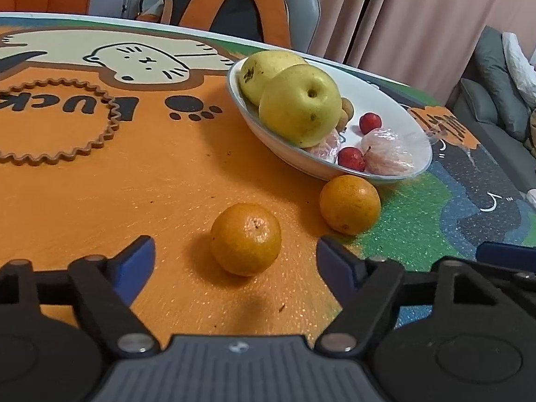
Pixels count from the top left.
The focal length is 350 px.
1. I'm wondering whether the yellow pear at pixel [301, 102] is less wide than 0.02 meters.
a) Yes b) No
b)
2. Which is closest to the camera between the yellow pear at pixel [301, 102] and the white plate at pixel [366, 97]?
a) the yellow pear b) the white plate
a)
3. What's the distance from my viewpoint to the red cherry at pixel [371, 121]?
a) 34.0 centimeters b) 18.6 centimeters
a)
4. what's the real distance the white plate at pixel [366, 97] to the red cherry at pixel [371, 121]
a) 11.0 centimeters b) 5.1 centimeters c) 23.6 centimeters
b)
